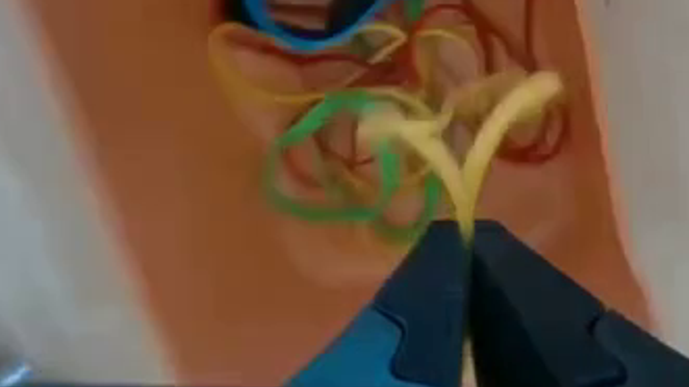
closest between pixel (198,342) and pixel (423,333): Pixel (423,333)
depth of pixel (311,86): 24.4 cm
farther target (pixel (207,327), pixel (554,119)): Pixel (207,327)
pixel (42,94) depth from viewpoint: 27.8 cm
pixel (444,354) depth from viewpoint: 6.6 cm
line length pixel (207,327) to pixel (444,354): 24.7 cm
